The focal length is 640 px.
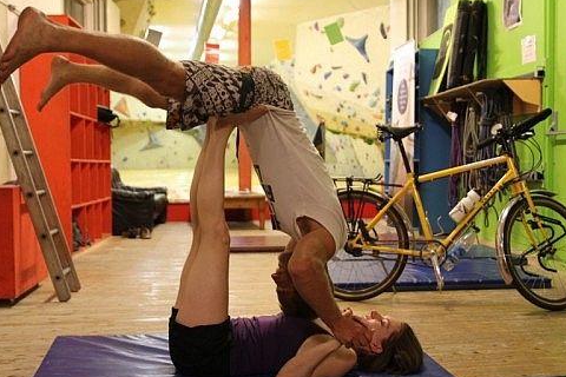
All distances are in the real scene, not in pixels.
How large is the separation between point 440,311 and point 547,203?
2.84ft

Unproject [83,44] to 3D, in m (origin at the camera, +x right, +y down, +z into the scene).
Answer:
(-0.61, -0.44, 1.95)

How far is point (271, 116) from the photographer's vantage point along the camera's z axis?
238 centimetres

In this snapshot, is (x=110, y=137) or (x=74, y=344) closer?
(x=74, y=344)

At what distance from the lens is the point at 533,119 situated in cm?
351

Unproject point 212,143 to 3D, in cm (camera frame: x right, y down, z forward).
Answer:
(-25, -16, 229)

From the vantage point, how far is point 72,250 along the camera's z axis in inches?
220

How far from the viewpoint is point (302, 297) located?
7.42 feet

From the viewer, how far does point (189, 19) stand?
9.18 metres

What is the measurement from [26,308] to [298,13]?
648 cm

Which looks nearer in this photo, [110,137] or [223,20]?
[110,137]

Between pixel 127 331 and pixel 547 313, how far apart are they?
7.16ft

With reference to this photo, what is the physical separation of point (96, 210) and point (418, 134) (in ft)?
11.3

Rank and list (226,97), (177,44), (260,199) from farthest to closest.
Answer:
(177,44), (260,199), (226,97)

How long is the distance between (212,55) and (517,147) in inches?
208

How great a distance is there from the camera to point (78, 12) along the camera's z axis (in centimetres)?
802

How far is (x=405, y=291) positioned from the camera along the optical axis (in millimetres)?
3923

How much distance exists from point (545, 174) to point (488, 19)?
5.78 ft

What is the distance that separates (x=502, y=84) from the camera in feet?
15.7

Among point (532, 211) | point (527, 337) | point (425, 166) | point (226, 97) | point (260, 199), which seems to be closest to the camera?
point (226, 97)

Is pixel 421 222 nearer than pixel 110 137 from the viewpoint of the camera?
Yes

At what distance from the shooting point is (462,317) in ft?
10.9

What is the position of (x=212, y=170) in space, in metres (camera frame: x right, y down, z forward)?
(-0.25, -0.06, 2.26)
